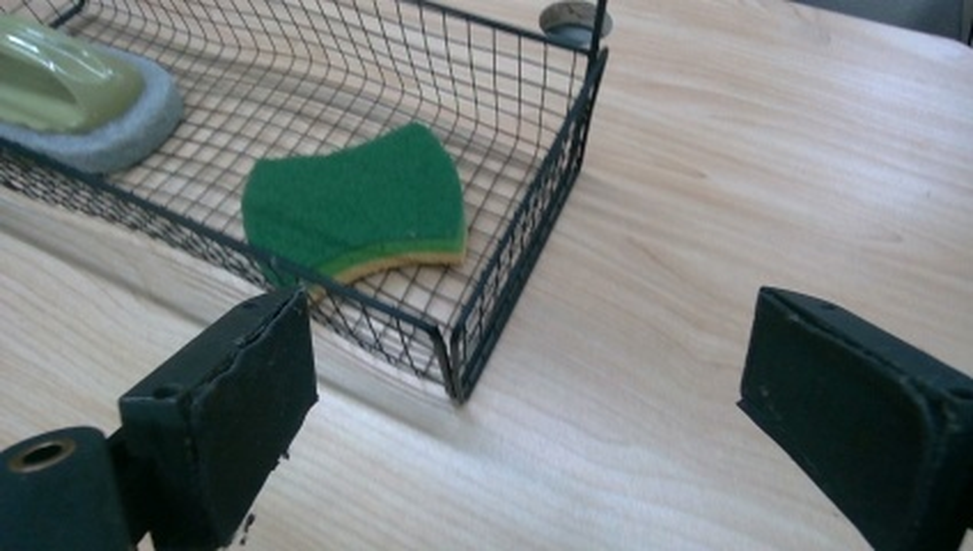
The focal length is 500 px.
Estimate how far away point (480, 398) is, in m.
0.21
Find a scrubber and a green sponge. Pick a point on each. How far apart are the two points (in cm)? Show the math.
Scrubber: pixel (90, 97), depth ≈ 25.7 cm
Green sponge: pixel (352, 212), depth ≈ 22.7 cm
Gap across the image ≈ 15.8 cm
Depth gap = 25.7 - 22.7 = 3.0 cm
Total distance = sqrt(gap across the image^2 + depth gap^2) = sqrt(15.8^2 + 3.0^2) = 16.1 cm
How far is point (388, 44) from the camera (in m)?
0.33
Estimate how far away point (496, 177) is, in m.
0.27
